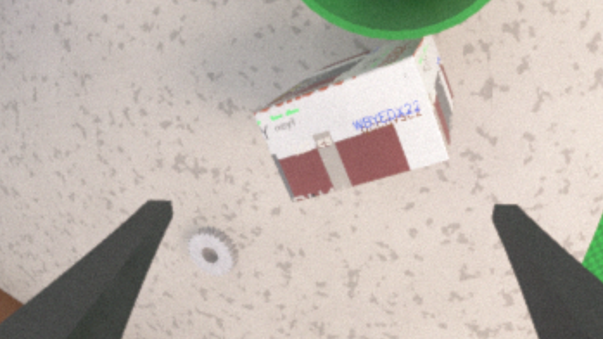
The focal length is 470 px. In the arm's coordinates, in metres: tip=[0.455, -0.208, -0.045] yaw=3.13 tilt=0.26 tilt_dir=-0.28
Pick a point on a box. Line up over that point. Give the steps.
Box: at (361, 120)
Where the gripper would land: (365, 153)
Offset right in the picture ≈ -0.001 m
Offset up in the picture ≈ 0.012 m
Picture right, in the arm's axes = (cos(yaw), sin(yaw)) = (cos(3.13), sin(3.13)) = (-1.000, 0.012)
Picture up, in the arm's axes = (-sin(yaw), cos(yaw)) = (-0.012, -1.000)
Move = offset right · picture right + offset up · picture up = -0.001 · (-1.000, 0.012) + 0.012 · (-0.012, -1.000) = (0.001, -0.012) m
Target = tip + move = (0.455, -0.208) + (0.001, -0.012) = (0.456, -0.220) m
Length of the move = √(0.001² + (-0.012)²) = 0.012 m
Already lined up (within 0.02 m)? 0.012 < 0.02, so yes
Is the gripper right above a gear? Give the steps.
Gear: at (208, 256)
Where the gripper would land: (365, 153)
Offset right in the picture ≈ -0.131 m
Offset up in the picture ≈ -0.134 m
Picture right, in the arm's axes = (cos(yaw), sin(yaw)) = (cos(3.13), sin(3.13)) = (-1.000, 0.012)
Picture up, in the arm's axes = (-sin(yaw), cos(yaw)) = (-0.012, -1.000)
Move = offset right · picture right + offset up · picture up = -0.131 · (-1.000, 0.012) + (-0.134) · (-0.012, -1.000) = (0.133, 0.132) m
Target = tip + move = (0.455, -0.208) + (0.133, 0.132) = (0.588, -0.076) m
Length of the move = √(0.133² + 0.132²) = 0.187 m
Lined up (within 0.02 m)? 0.187 ≥ 0.02, so no
